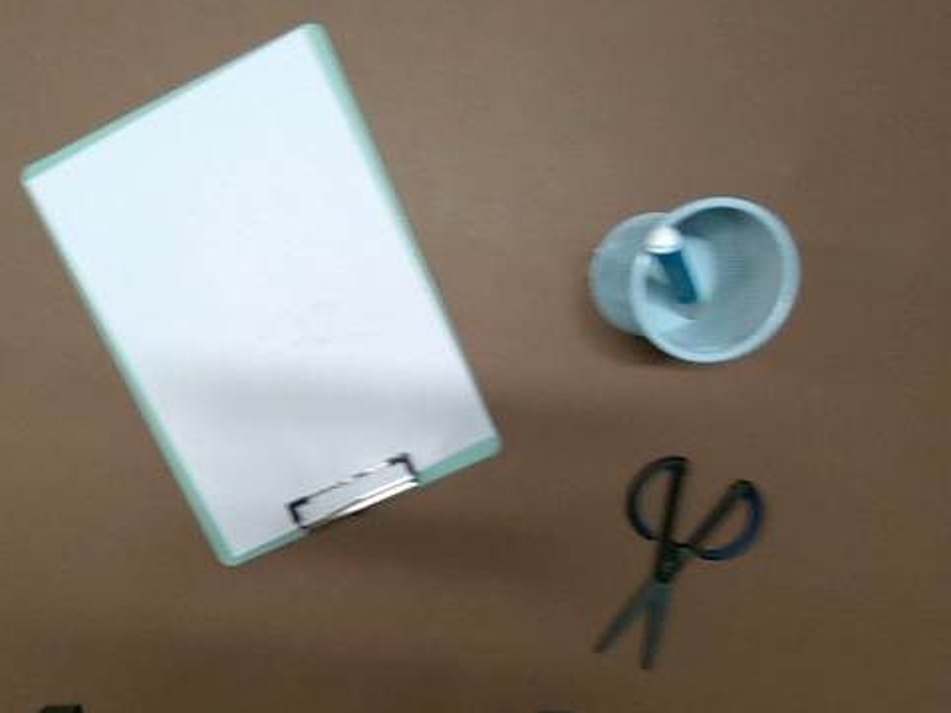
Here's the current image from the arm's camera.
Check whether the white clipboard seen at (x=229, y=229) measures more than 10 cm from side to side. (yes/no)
Yes.
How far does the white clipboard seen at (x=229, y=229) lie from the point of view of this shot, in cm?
51.7 cm.
